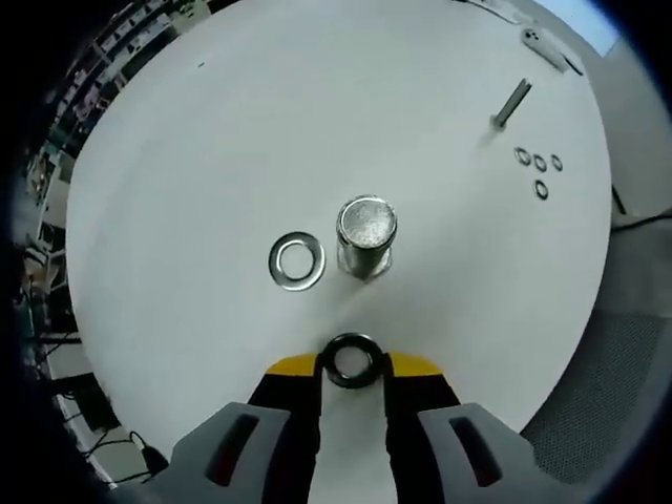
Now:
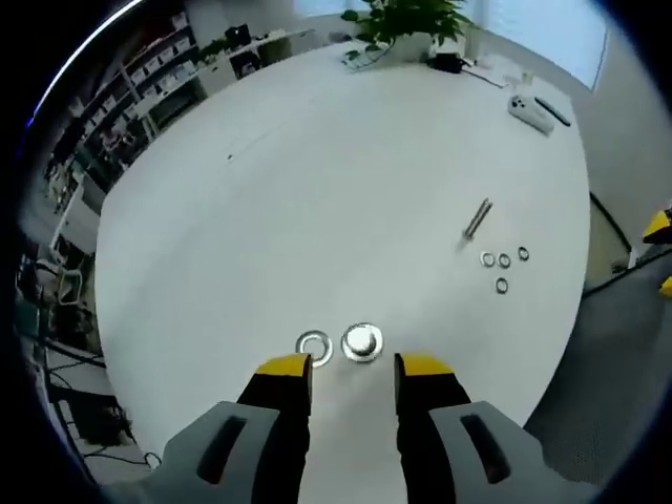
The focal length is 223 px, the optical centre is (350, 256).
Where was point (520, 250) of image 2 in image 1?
[553, 158]
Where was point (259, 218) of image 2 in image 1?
[228, 109]
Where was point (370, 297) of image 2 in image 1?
[380, 181]
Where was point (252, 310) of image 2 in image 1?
[212, 216]
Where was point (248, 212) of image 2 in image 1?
[215, 107]
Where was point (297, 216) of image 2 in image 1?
[276, 97]
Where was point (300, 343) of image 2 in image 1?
[277, 254]
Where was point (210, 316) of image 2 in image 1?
[163, 238]
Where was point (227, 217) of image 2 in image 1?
[190, 119]
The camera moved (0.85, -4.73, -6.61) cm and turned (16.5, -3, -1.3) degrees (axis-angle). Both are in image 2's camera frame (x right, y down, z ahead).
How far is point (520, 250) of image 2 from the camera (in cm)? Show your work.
In image 1: (553, 158)
Lens distortion: too large to triangulate
Depth ≈ 21.5 cm
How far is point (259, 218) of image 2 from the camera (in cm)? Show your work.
In image 1: (228, 109)
Lens distortion: too large to triangulate
Depth ≈ 26.7 cm
